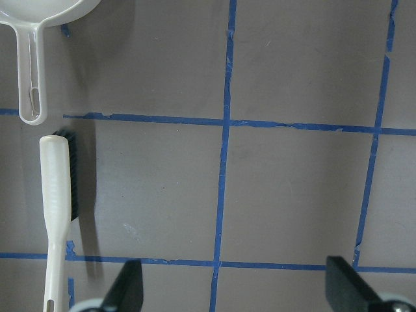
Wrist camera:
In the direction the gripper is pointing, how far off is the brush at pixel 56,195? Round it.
26 cm
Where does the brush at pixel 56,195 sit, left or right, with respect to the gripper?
Left
